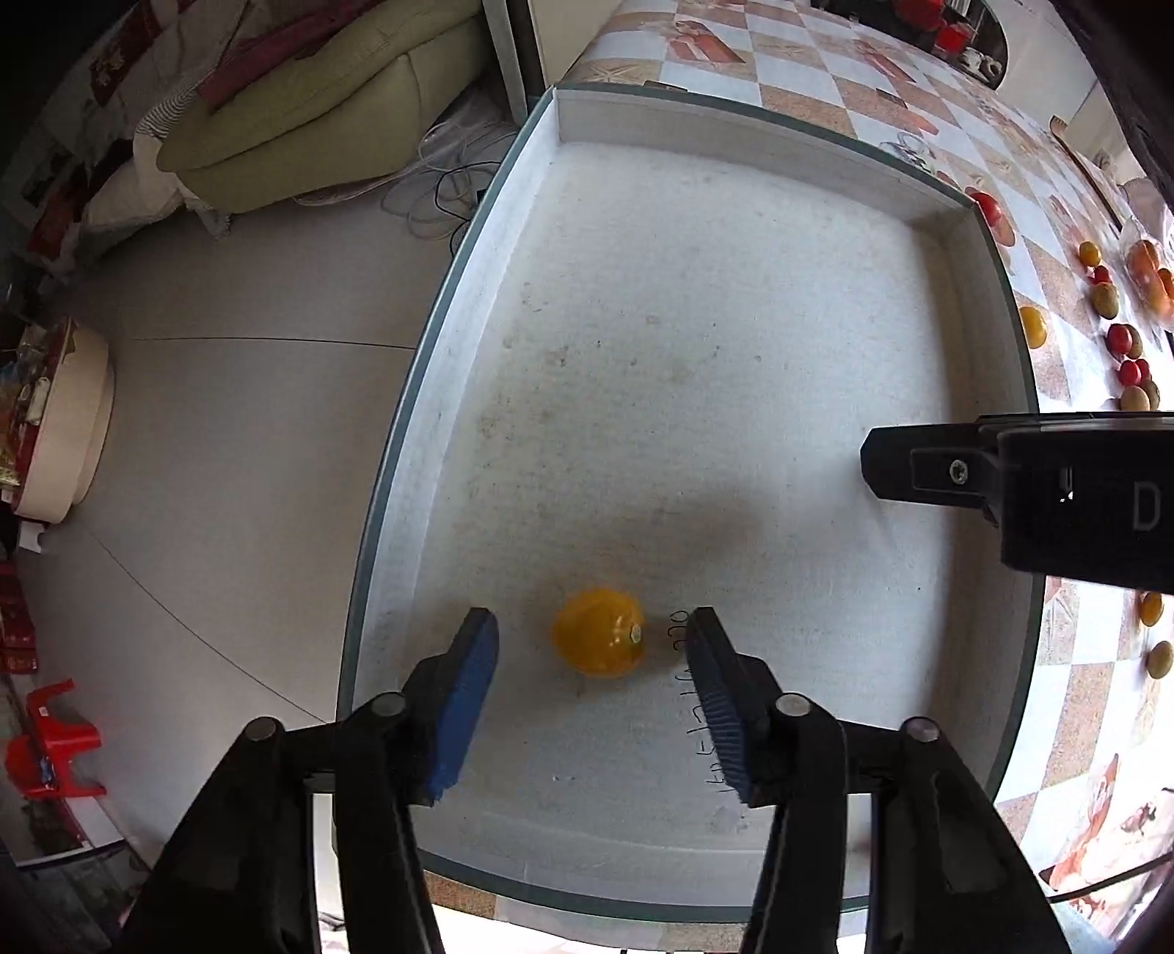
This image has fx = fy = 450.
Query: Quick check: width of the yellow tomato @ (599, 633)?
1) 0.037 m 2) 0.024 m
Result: 2
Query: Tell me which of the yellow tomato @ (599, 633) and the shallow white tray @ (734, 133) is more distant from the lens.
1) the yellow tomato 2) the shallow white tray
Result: 2
